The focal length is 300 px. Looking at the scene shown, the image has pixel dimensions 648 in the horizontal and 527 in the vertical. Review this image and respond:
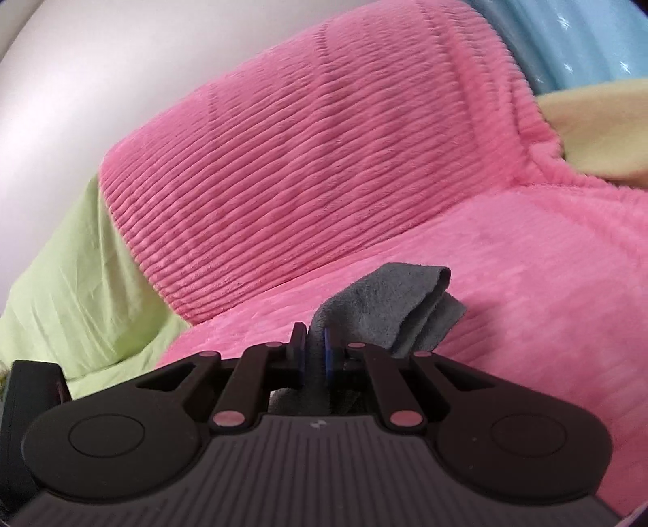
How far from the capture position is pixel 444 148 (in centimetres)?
47.0

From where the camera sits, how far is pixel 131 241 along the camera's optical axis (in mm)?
546

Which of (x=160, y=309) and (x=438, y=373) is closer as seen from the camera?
(x=438, y=373)

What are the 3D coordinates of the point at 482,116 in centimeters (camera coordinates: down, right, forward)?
(-25.1, 29.1, 43.7)

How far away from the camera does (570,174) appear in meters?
0.322

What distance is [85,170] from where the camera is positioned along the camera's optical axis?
2.358 ft

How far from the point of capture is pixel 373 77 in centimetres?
44.3

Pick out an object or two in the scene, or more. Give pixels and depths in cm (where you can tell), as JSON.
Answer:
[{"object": "pink ribbed blanket", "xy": [324, 161], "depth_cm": 47.9}, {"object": "blue curtain", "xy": [567, 36]}, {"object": "grey cloth", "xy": [388, 307], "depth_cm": 14.9}, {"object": "yellow fabric", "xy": [599, 129]}, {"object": "green sheet", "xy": [68, 292], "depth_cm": 63.9}]

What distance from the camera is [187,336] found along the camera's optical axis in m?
0.567

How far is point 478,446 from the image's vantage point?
4.4 centimetres

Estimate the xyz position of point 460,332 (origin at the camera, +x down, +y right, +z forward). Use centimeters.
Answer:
(6.5, 12.4, 23.9)

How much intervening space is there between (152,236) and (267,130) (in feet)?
1.001

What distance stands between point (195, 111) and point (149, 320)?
0.489 metres

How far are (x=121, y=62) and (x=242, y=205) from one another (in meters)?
0.684

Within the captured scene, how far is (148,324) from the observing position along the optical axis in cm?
64.9

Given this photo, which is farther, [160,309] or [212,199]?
[160,309]

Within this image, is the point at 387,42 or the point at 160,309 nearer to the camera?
the point at 387,42

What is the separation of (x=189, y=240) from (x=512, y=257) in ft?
1.707
